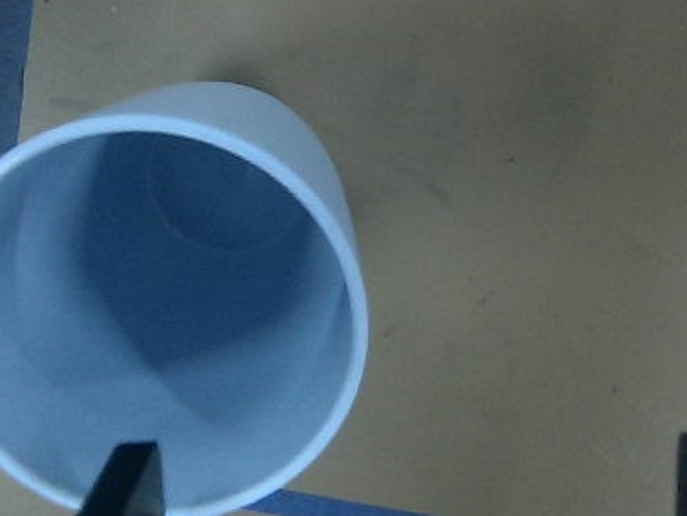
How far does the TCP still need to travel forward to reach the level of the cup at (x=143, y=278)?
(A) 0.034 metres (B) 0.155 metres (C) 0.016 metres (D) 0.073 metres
D
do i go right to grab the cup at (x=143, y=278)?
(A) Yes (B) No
B
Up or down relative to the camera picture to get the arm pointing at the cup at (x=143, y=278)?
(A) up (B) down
A
